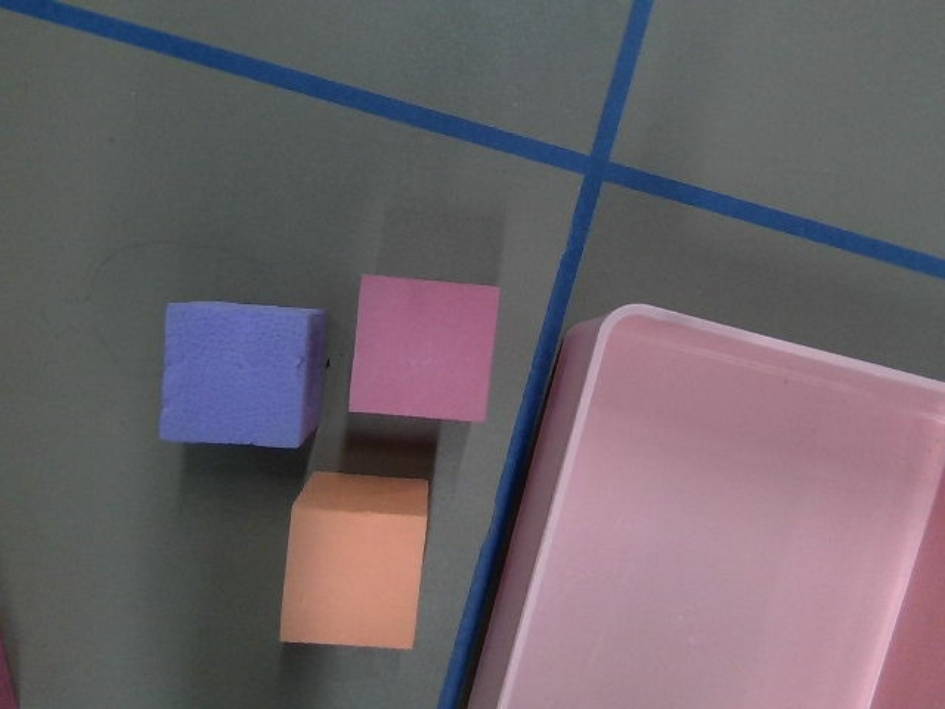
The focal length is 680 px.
Q1. open gripper how much for the pink cube seen at (x=424, y=343)? A rough figure will do.
A1. Approximately 0.06 metres.

Q2. Pick the nearer of the pink bin seen at (x=730, y=538) and the pink cube seen at (x=424, y=343).
A2. The pink cube.

Q3. How much jaw opening does the orange cube seen at (x=359, y=525) require? A rough figure will do.
A3. Approximately 0.06 metres.

